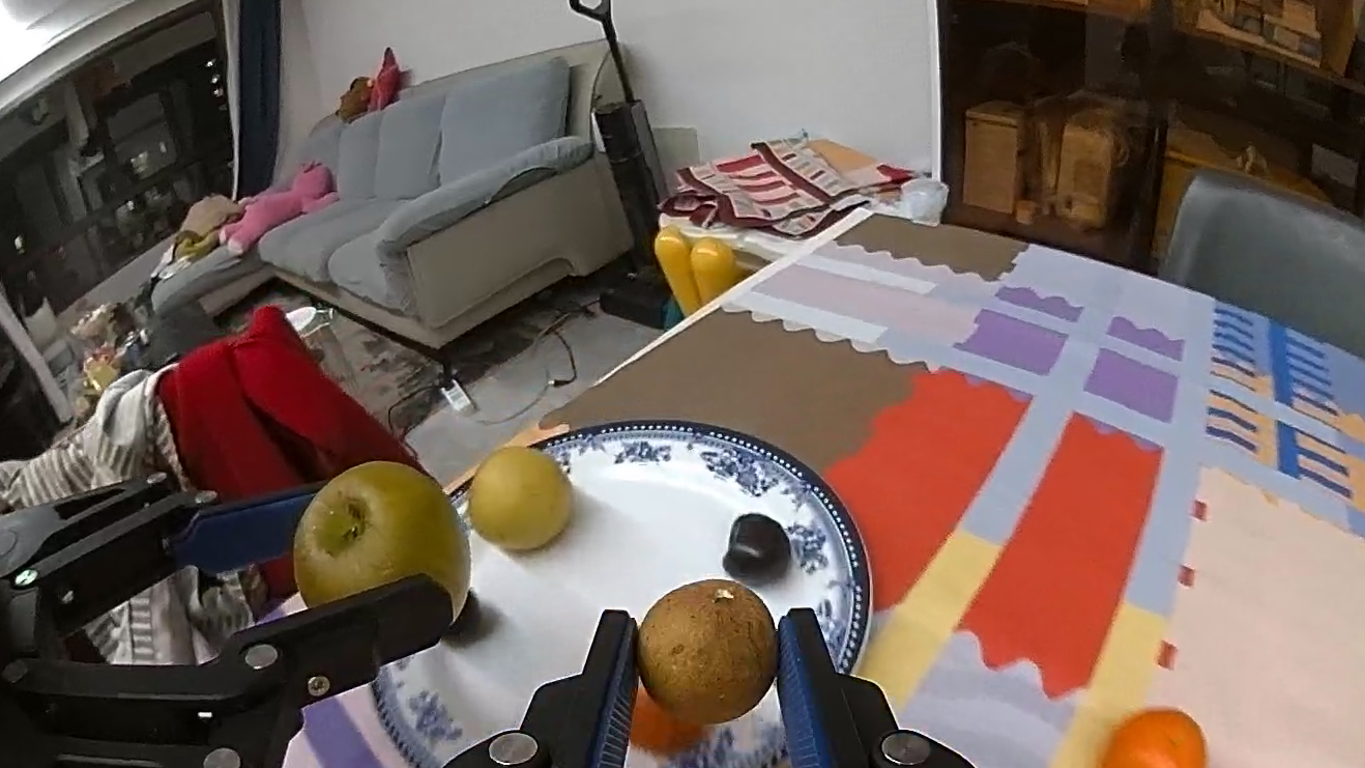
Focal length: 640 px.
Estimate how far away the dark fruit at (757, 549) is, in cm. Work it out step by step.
Physical size ≈ 2.7 cm
Edge pixels: (728, 542), (791, 558)
Apparent size = √((791 - 728)² + (558 - 542)²) = 65 px
Distance from the camera = focal length · physical size / apparent size = 640 · 2.7 / 65 = 26.6 cm
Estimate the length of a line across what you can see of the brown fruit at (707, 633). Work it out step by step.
Physical size ≈ 2.8 cm
Edge pixels: (707, 579), (707, 727)
Apparent size = 727 - 579 = 148 px
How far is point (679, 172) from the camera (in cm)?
146.3
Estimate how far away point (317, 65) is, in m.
3.11
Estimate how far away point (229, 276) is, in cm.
272.1
